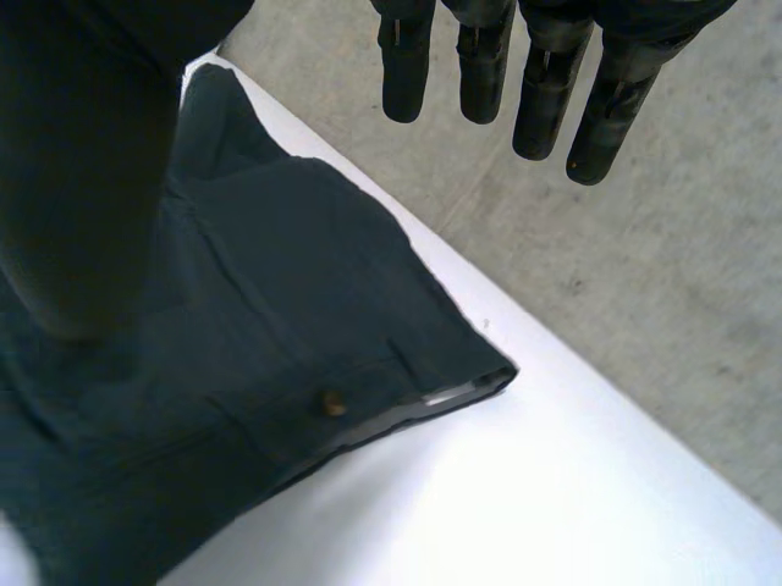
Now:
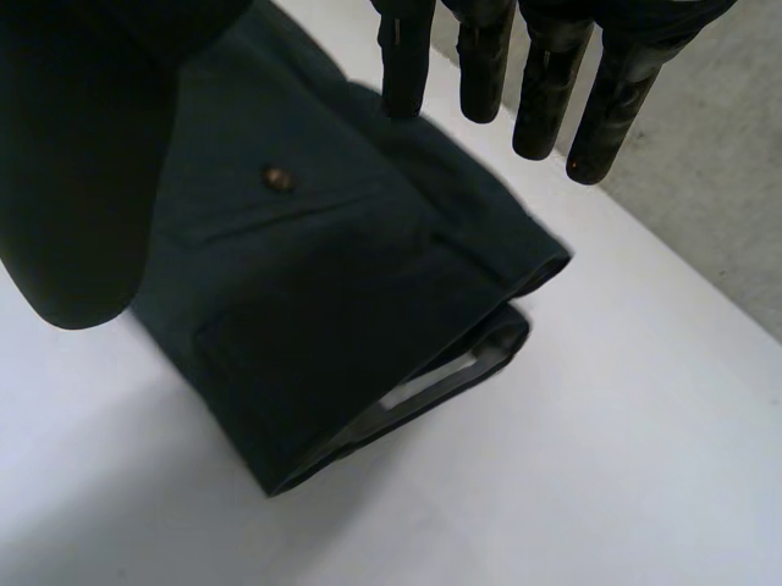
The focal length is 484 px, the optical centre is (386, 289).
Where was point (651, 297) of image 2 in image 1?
[602, 434]
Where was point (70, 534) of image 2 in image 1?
out of view
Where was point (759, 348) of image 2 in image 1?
[702, 481]
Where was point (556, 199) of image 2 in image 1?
[509, 340]
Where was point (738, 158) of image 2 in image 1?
[661, 305]
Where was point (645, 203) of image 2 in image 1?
[587, 342]
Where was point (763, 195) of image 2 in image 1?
[686, 339]
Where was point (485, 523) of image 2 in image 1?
out of view
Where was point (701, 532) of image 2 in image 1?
out of view
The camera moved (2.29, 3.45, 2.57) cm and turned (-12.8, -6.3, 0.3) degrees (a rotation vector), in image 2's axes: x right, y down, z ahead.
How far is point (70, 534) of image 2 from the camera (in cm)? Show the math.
Match in image 1: out of view, so can't triangulate
Depth ≈ 24.7 cm
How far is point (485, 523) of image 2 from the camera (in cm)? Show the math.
Match in image 1: out of view, so can't triangulate
Depth ≈ 33.3 cm
